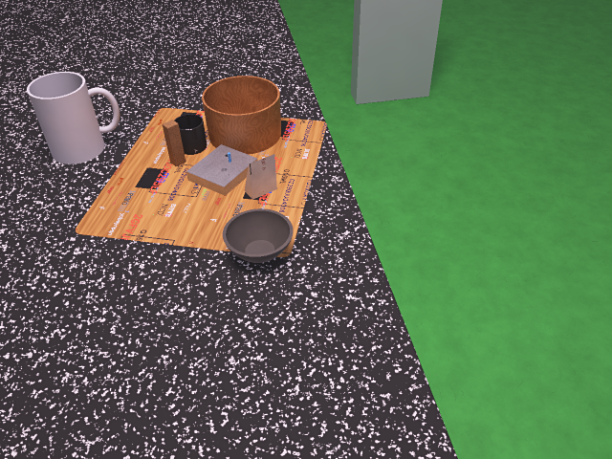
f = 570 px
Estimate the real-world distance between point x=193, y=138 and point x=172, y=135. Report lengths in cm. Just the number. 5
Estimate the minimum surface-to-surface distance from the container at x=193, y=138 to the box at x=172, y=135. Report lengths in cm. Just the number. 1
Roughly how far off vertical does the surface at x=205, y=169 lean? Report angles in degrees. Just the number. 90
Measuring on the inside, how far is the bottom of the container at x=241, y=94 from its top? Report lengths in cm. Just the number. 7
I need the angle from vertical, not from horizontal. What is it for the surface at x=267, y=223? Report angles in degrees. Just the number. 33
